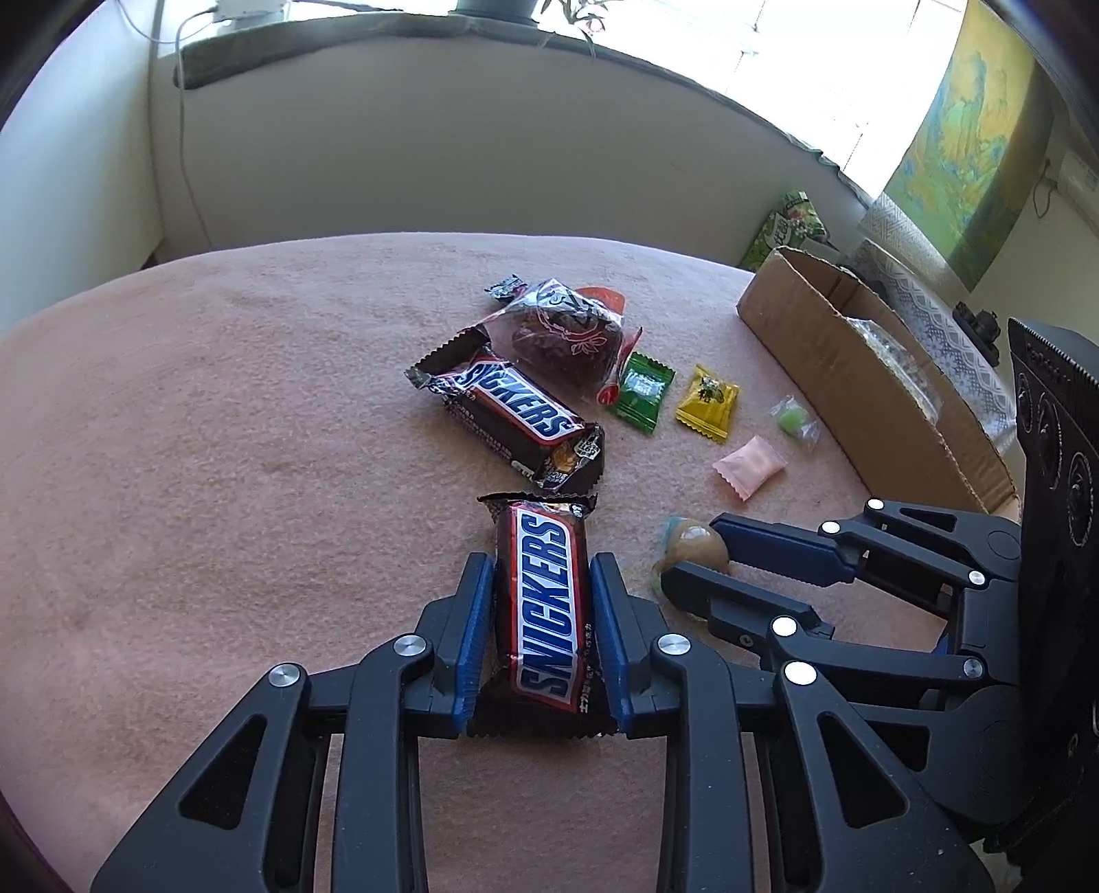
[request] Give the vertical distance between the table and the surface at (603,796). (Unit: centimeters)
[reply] about 0.0 cm
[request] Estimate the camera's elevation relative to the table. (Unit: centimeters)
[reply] about 12.6 cm
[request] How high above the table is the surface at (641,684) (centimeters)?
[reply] about 5.0 cm
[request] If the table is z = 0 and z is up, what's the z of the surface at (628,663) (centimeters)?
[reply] about 5.0 cm
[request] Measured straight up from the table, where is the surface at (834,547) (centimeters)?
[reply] about 4.2 cm
